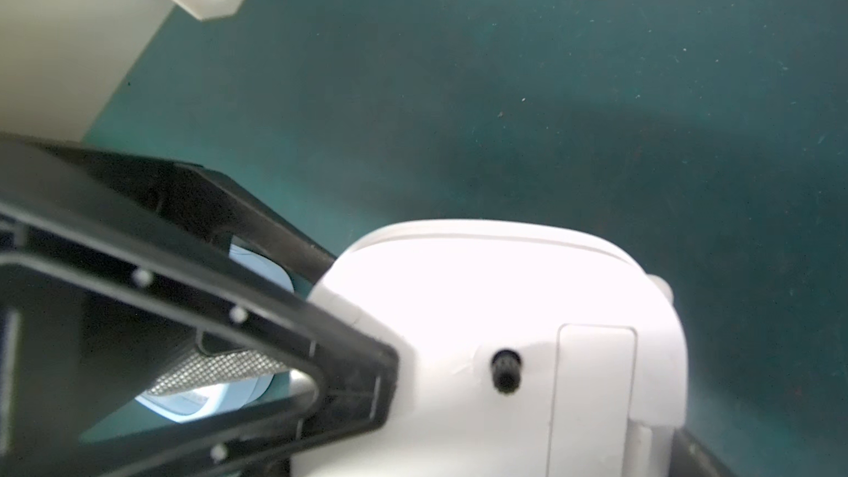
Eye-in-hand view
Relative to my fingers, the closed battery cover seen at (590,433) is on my right.
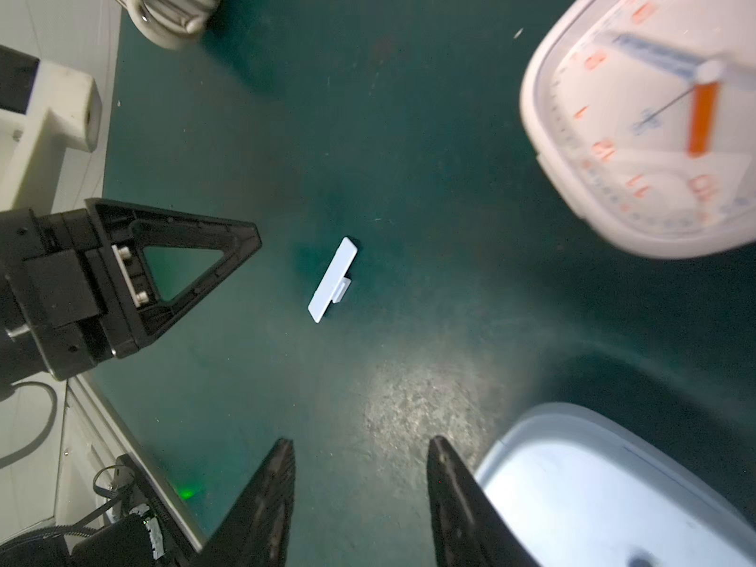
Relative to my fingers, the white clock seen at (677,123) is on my right.
